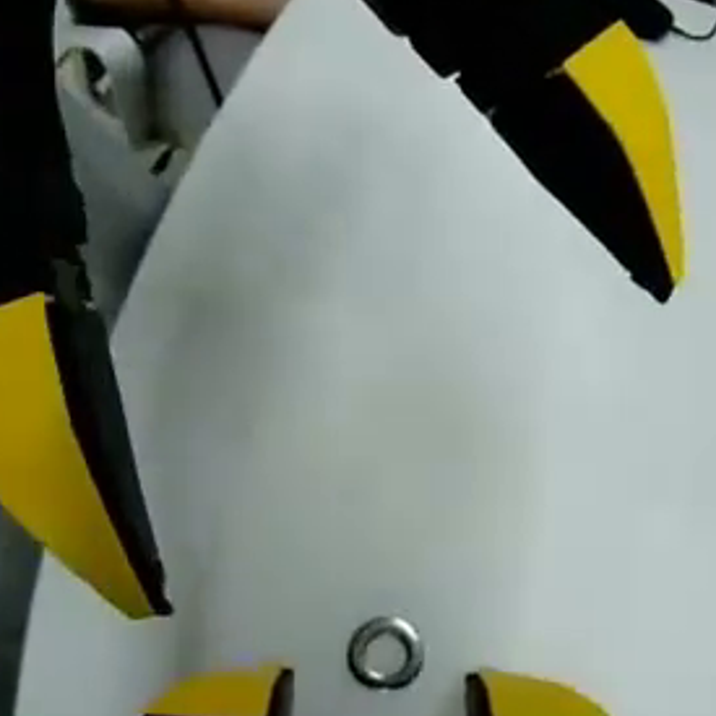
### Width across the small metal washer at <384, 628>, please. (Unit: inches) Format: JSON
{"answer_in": 0.8}

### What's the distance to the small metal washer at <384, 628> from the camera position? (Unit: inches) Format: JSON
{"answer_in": 5.3}

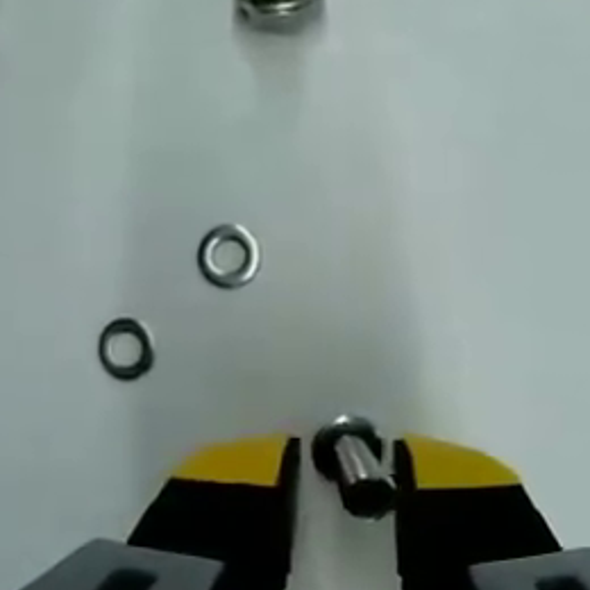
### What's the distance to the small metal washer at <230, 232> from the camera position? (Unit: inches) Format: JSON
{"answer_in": 5.8}

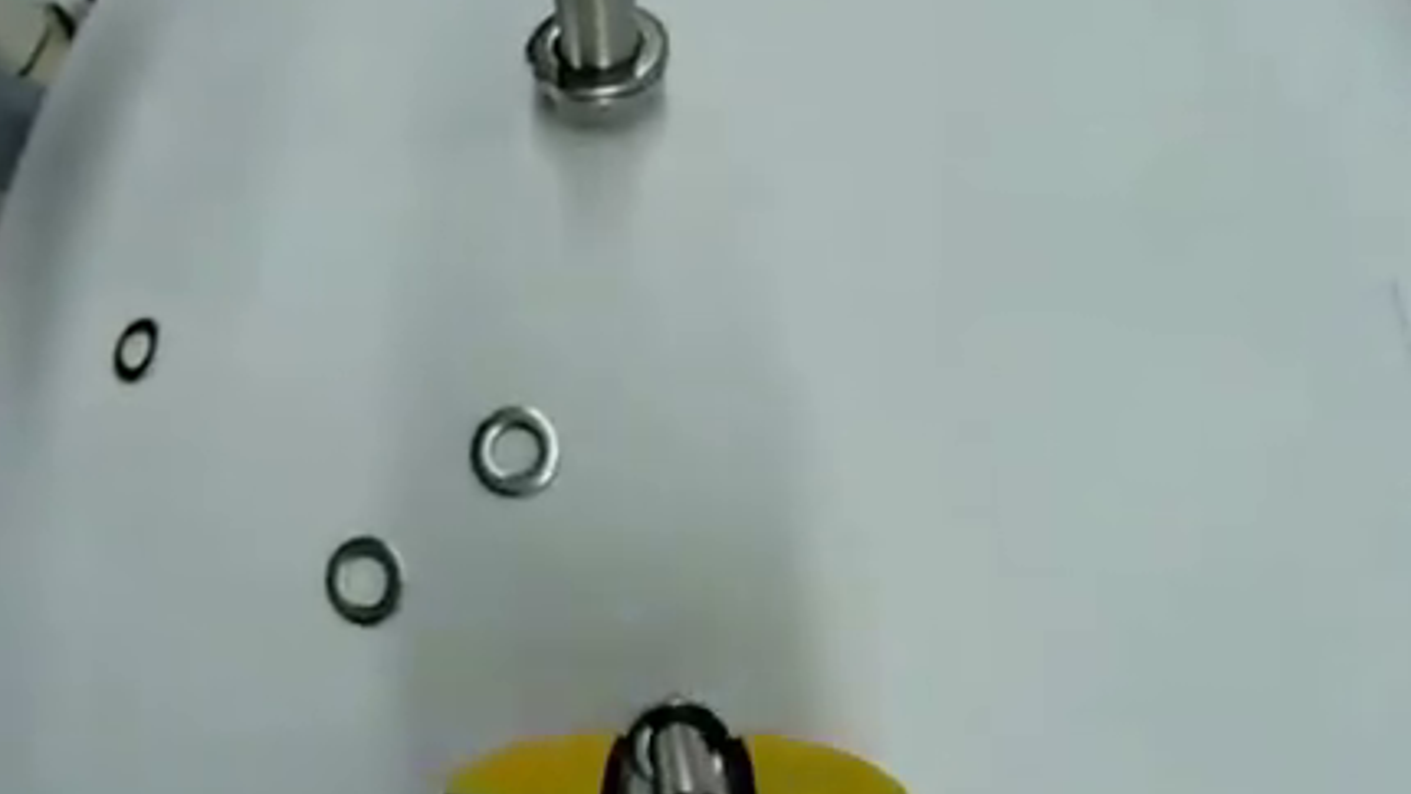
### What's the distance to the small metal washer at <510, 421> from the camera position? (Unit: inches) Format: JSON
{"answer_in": 5.8}

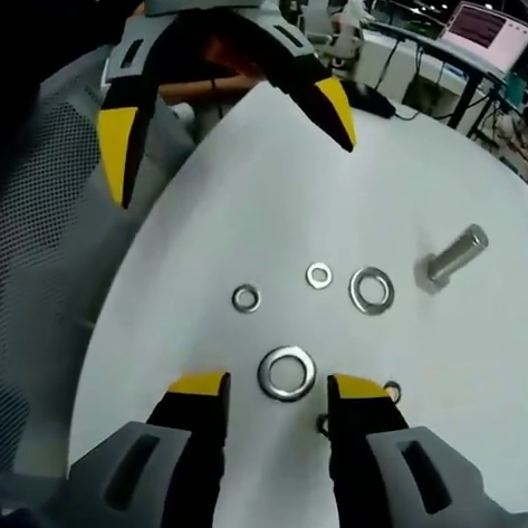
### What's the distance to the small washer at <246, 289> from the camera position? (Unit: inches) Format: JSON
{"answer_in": 6.2}

